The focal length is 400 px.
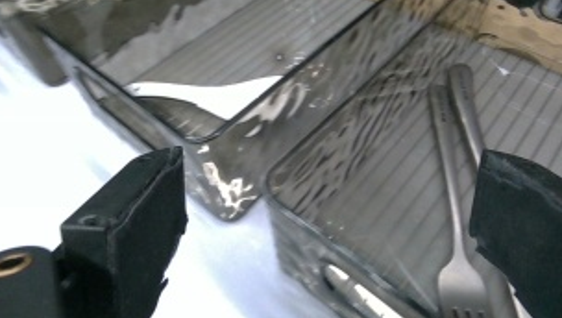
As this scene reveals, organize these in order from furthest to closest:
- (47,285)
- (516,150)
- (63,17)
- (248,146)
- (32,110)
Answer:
(32,110), (63,17), (516,150), (248,146), (47,285)

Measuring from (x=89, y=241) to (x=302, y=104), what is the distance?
0.167 meters

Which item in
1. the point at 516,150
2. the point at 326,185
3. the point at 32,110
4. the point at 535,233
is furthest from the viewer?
the point at 32,110

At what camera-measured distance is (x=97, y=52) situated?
0.290m

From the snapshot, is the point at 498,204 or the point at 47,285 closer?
the point at 47,285

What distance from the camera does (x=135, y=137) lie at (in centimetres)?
23.7

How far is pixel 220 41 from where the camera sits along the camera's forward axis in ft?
1.088

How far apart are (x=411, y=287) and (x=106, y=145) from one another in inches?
8.26

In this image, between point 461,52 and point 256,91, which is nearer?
point 256,91

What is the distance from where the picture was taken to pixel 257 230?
0.229 m

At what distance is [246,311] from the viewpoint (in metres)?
0.203

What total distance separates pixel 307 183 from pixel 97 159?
0.152 metres

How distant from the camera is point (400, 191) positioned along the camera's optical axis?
23.5 centimetres

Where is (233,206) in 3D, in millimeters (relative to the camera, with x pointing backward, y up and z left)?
(-222, -26, 26)

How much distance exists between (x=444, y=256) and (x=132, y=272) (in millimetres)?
183

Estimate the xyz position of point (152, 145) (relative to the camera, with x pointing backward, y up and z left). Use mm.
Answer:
(-231, 8, 73)

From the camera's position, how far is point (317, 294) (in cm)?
19.8

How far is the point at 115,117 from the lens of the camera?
244 mm

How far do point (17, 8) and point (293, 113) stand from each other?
202 mm

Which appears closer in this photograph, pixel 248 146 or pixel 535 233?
pixel 535 233

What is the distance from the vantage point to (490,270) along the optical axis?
0.673 feet

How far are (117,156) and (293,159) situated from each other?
0.491 ft

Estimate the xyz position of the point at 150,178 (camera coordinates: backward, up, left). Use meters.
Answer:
(-0.078, -0.004, 0.025)
